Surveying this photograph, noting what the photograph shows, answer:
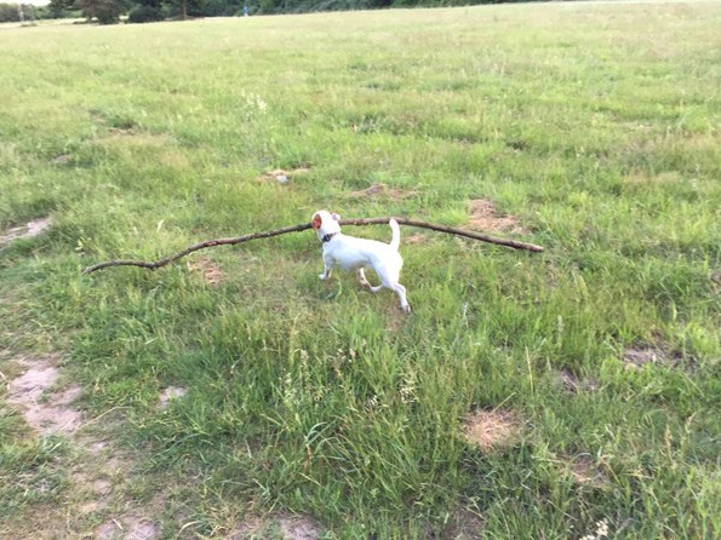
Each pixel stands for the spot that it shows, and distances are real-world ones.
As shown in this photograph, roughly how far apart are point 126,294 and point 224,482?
83.5 inches

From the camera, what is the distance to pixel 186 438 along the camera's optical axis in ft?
9.13

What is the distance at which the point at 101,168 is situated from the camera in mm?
6807

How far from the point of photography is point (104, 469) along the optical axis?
266cm

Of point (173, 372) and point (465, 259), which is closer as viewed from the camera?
point (173, 372)

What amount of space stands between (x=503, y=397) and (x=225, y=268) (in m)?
2.52

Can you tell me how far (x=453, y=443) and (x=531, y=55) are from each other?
12.7m

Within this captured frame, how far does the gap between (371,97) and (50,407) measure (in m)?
7.69

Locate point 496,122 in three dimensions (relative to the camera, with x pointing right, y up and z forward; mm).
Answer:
(1881, 2040, 7636)

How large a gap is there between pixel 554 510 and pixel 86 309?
334 centimetres

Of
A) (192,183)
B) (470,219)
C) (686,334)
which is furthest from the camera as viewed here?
(192,183)

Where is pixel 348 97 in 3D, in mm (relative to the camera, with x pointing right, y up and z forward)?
(-211, 3021, 9645)

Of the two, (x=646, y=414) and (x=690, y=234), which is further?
(x=690, y=234)

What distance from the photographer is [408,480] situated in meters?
2.43

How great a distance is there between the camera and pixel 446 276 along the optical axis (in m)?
4.07

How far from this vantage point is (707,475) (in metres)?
2.29

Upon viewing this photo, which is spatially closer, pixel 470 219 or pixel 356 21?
pixel 470 219

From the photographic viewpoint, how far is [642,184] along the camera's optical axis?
5375 millimetres

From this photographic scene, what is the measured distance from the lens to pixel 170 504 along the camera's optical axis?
2.46 m

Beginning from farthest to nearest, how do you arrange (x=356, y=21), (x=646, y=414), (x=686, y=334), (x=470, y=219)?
(x=356, y=21) → (x=470, y=219) → (x=686, y=334) → (x=646, y=414)

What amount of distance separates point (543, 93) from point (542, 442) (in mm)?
7911

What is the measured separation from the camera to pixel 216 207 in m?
5.52

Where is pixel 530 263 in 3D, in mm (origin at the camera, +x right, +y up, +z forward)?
(1292, 51, 4198)
